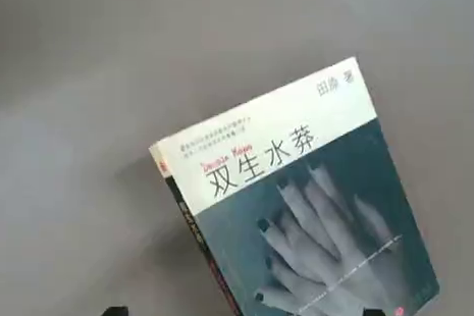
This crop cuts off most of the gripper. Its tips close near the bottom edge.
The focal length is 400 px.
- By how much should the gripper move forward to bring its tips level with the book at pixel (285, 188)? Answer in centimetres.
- 12 cm.
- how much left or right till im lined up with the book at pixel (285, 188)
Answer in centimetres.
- Right 2 cm.
